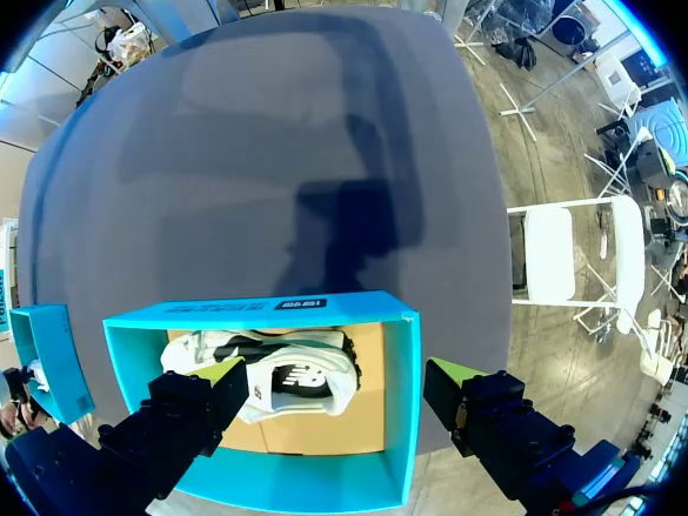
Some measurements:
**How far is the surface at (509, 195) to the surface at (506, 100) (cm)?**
76.1 centimeters.

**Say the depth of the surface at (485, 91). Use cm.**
117.6 centimeters.

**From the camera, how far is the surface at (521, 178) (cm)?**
118.2 centimeters.

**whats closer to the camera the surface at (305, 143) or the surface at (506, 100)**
The surface at (305, 143).

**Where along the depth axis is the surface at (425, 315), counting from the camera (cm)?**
35.2 centimeters.

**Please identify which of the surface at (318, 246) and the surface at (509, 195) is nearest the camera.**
The surface at (318, 246).

